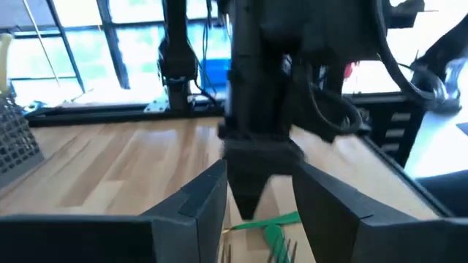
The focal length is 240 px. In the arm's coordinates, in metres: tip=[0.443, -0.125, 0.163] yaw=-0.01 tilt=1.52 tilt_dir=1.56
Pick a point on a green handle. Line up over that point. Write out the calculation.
Green handle: at (278, 232)
Going straight down, the gripper lands: below the image
Gap right in the image ≈ 0.031 m
Gap up in the image ≈ 0.106 m
Image right, in the arm's axes = (cos(yaw), sin(yaw)) = (cos(-0.01), sin(-0.01)) = (1.000, -0.010)
Image up, in the arm's axes = (-sin(yaw), cos(yaw)) = (0.010, 1.000)
Move = gap right · image right + gap up · image up = 0.031 · (1.000, -0.010) + 0.106 · (0.010, 1.000) = (0.032, 0.106) m
Goal = tip + move = (0.443, -0.125) + (0.032, 0.106) = (0.475, -0.019) m
Length of the move = √(0.032² + 0.106²) = 0.111 m
Already lined up (within 0.02 m)? 0.111 ≥ 0.02, so no
